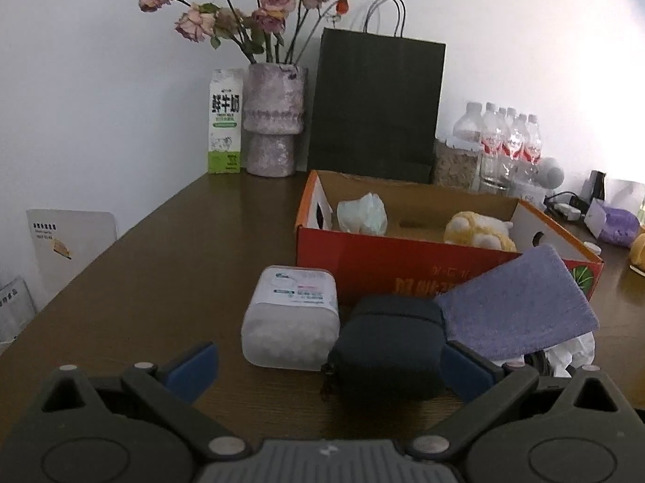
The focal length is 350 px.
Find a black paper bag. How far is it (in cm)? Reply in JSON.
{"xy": [375, 105], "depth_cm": 65.4}
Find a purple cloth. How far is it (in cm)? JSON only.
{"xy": [515, 305], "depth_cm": 25.6}
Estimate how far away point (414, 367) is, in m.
0.18
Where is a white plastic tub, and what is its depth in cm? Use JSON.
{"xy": [293, 317], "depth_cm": 23.1}
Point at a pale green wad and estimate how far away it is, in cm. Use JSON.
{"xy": [363, 213], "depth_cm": 41.7}
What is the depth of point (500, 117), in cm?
72.6
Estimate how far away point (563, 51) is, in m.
0.64
